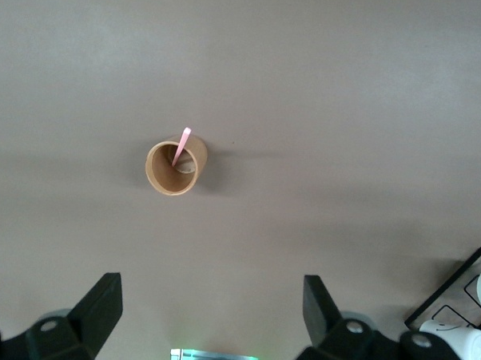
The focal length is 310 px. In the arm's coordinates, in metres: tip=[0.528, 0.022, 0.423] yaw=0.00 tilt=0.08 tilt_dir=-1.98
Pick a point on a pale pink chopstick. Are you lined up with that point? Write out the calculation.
Pale pink chopstick: at (187, 132)
Going straight down, the gripper lands at: (234, 159)
Error right in the picture ≈ -0.050 m
Error up in the picture ≈ 0.066 m
Picture right, in the arm's axes = (cos(yaw), sin(yaw)) = (cos(0.00), sin(0.00)) = (1.000, 0.000)
Picture up, in the arm's axes = (-sin(yaw), cos(yaw)) = (0.000, 1.000)
Move = error right · picture right + error up · picture up = -0.050 · (1.000, 0.000) + 0.066 · (0.000, 1.000) = (-0.050, 0.066) m
Target = tip + move = (0.528, 0.022) + (-0.050, 0.066) = (0.478, 0.088) m
Length of the move = √((-0.050)² + 0.066²) = 0.083 m
Lined up (within 0.02 m)? 0.083 ≥ 0.02, so no
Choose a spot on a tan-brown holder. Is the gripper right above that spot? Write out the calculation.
Tan-brown holder: at (171, 180)
Going straight down, the gripper lands at: (234, 159)
Error right in the picture ≈ -0.104 m
Error up in the picture ≈ -0.022 m
Picture right, in the arm's axes = (cos(yaw), sin(yaw)) = (cos(0.00), sin(0.00)) = (1.000, 0.000)
Picture up, in the arm's axes = (-sin(yaw), cos(yaw)) = (0.000, 1.000)
Move = error right · picture right + error up · picture up = -0.104 · (1.000, 0.000) + (-0.022) · (0.000, 1.000) = (-0.104, -0.022) m
Target = tip + move = (0.528, 0.022) + (-0.104, -0.022) = (0.424, 0.000) m
Length of the move = √((-0.104)² + (-0.022)²) = 0.106 m
Lined up (within 0.02 m)? 0.106 ≥ 0.02, so no
